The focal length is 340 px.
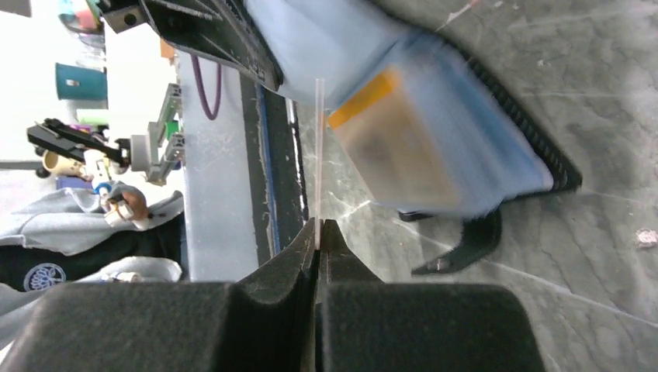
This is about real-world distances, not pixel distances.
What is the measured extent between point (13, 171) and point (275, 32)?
2.774m

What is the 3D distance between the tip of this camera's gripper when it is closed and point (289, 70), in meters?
0.071

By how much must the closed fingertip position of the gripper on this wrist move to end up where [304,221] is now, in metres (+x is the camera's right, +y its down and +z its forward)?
(-0.022, 0.015, 0.157)

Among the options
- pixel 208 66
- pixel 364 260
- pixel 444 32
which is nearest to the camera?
pixel 444 32

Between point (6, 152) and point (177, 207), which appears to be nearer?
point (177, 207)

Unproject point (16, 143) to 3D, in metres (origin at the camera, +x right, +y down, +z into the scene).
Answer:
(-2.002, -0.256, 2.096)

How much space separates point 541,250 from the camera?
13.9 cm

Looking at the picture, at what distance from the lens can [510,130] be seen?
14.4 cm

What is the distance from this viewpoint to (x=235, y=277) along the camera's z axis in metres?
0.466

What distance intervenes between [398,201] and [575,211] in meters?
0.078

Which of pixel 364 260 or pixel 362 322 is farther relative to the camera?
pixel 364 260

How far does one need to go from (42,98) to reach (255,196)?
265.0cm

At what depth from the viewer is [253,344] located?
43 millimetres

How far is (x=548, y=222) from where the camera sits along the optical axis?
0.448 ft

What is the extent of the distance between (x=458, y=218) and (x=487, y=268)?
0.027 meters

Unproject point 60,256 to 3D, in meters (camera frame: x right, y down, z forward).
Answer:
(-0.783, 0.205, 0.951)

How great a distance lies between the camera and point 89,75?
2.286 metres

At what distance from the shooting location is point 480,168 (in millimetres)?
146

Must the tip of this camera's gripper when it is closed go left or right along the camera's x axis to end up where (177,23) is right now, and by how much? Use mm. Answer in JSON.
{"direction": "left", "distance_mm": 77}

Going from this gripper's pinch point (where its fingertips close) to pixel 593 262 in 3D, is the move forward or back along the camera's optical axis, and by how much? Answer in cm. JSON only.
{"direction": "back", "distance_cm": 2.5}

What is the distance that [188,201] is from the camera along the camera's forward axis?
0.725 metres

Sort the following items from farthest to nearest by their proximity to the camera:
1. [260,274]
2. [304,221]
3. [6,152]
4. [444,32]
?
1. [6,152]
2. [304,221]
3. [444,32]
4. [260,274]

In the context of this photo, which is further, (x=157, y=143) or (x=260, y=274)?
(x=157, y=143)

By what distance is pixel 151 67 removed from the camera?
2491 millimetres

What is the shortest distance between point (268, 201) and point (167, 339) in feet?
1.098

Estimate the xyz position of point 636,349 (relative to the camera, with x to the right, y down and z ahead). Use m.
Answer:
(0.104, 0.057, 0.115)

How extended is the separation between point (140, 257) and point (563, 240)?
1.110 metres
